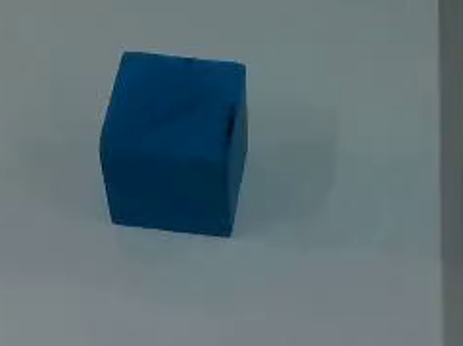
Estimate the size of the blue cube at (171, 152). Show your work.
True size ≈ 6.9 cm
Endpoints: (163, 229), (183, 57)
Size in the image = √((183 - 163)² + (229 - 57)²) = 173 px
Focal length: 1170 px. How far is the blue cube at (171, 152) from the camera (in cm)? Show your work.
Distance = focal length · true size / size in the image = 1170 · 6.9 / 173 = 46.7 cm
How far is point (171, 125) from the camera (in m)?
0.43
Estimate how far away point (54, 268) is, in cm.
45.9
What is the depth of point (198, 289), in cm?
45.0
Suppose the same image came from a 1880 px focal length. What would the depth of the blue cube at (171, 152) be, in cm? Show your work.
Distance = focal length · true size / size in the image = 1880 · 6.9 / 173 = 75.0 cm
